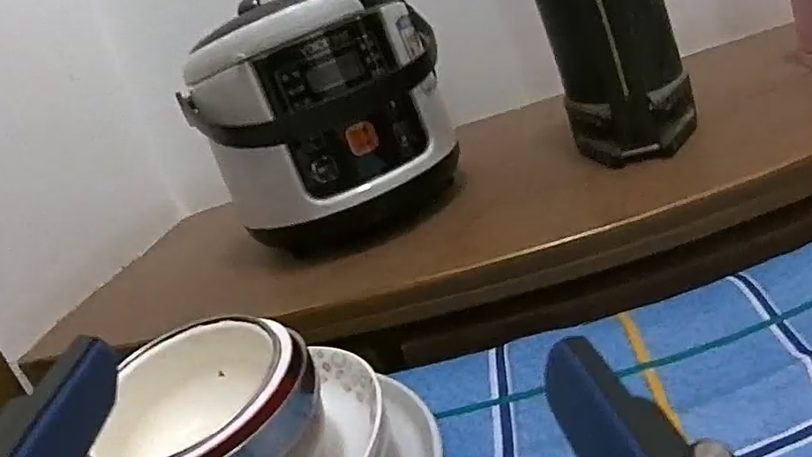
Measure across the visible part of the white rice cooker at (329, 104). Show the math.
True size ~ 19.3 cm
Edge pixels: (215, 154), (435, 58)
Apparent size = sqrt((435 - 215)**2 + (154 - 58)**2) = 240 px
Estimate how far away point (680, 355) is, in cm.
22.6
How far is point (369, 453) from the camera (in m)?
0.198
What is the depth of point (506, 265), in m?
0.317
